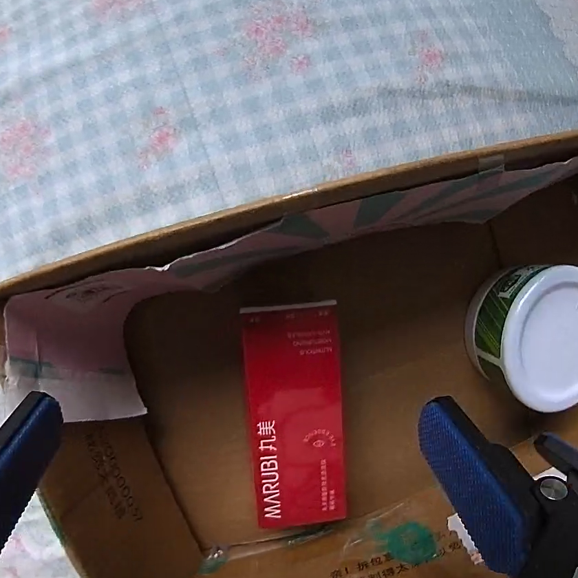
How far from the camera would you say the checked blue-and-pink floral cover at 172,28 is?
That's 0.222 meters.
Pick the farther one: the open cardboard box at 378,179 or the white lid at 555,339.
The white lid, it's more distant.
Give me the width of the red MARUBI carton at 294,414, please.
Best guess: 0.041 meters.
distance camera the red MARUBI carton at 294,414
Estimated at 0.174 meters.
